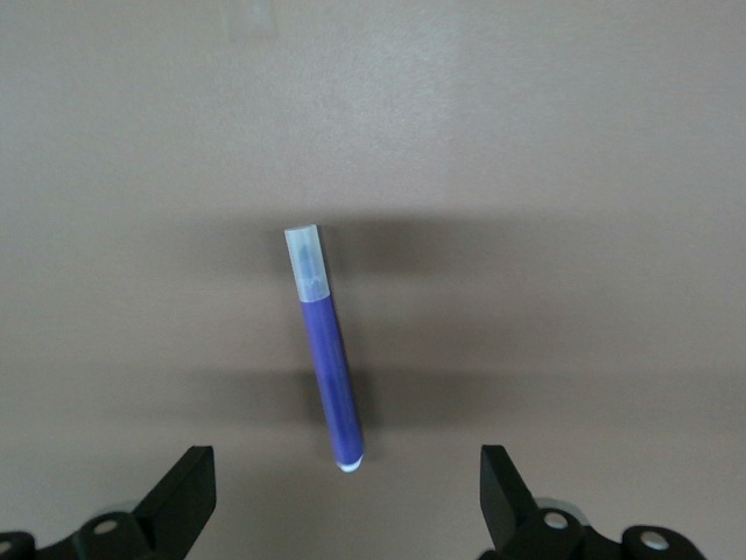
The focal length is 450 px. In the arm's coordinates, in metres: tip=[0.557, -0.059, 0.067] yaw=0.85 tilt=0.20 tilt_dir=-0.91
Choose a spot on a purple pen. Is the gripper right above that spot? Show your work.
Purple pen: pixel (328, 350)
Where the gripper would land: (361, 367)
Gap right in the picture ≈ -0.015 m
Gap up in the picture ≈ 0.015 m
Picture right, in the arm's axes = (cos(yaw), sin(yaw)) = (cos(0.85), sin(0.85)) = (0.660, 0.751)
Picture up, in the arm's axes = (-sin(yaw), cos(yaw)) = (-0.751, 0.660)
Move = gap right × picture right + gap up × picture up = -0.015 × (0.660, 0.751) + 0.015 × (-0.751, 0.660) = (-0.021, -0.001) m
New position = tip + move = (0.557, -0.059) + (-0.021, -0.001) = (0.536, -0.060) m
Distance to move = √((-0.021)² + (-0.001)²) = 0.021 m
Lined up (within 0.02 m)? 0.021 ≥ 0.02, so no
